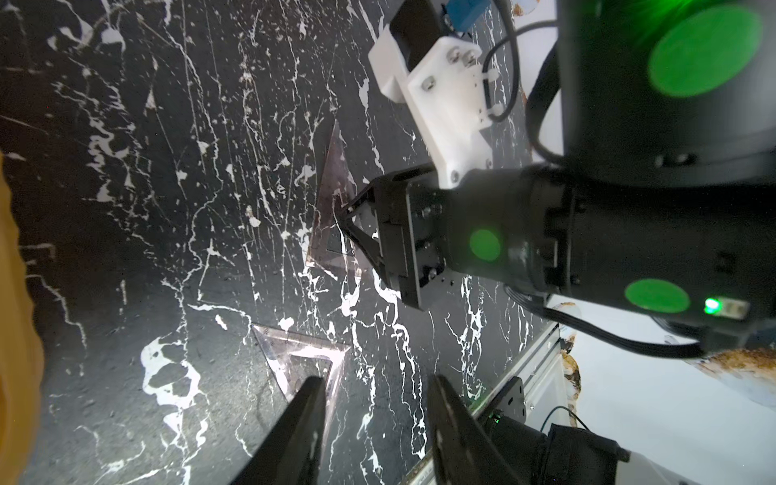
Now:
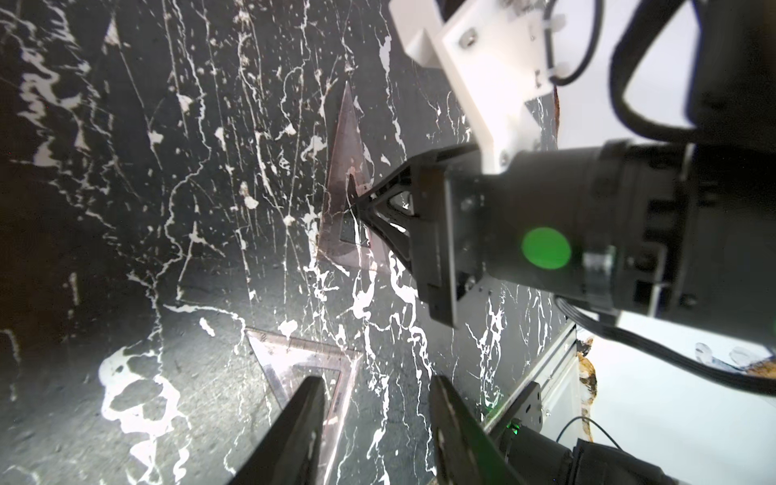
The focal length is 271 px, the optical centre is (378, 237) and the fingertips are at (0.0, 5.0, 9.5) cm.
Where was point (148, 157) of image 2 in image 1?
[176, 190]
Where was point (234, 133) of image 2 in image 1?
[240, 168]
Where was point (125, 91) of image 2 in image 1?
[160, 142]
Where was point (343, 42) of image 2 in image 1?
[328, 87]
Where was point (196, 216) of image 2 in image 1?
[212, 234]
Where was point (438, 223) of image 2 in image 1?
[403, 227]
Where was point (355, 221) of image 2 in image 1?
[341, 234]
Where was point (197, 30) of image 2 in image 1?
[212, 91]
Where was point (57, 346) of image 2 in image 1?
[112, 335]
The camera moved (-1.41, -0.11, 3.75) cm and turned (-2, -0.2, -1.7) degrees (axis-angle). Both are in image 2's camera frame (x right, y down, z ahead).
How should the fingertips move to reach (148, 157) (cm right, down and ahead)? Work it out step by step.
Same point in image 1: (176, 190)
Lens distortion: small
With the camera's turn undone = (176, 190) rotated by (2, 0.2, 1.7) degrees = (178, 174)
Disparity in x = 178 - 148 = 30 px
Pixels from centre = 178 - 378 = -200 px
Depth = (focal length * move right - pixels from centre * move ahead) / disparity = (271 * (-1.41) - (-200) * 3.75) / 30 = (-382.11 - (-750)) / 30 = 367.89 / 30 = 12.3 cm
Right of the camera ≈ -10.5 cm
Down from the camera ≈ -3.4 cm
From the fingertips = (right, down, depth) - fingertips = (-10.5, -3.4, 12.3) - (0.0, 5.0, 9.5) = (-10.5, -8.4, 2.8) cm
Would closing now pinch that exact spot? no
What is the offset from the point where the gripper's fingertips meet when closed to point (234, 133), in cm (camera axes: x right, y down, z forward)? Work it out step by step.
Same point in image 1: (240, 168)
Lens distortion: small, but non-square pixels can throw off triangulation
Estimated depth ≈ 14.6 cm
Right of the camera ≈ -7.8 cm
Down from the camera ≈ -5.2 cm
From the fingertips = (right, down, depth) - fingertips = (-7.8, -5.2, 14.6) - (0.0, 5.0, 9.5) = (-7.8, -10.2, 5.1) cm
Would closing now pinch that exact spot? no
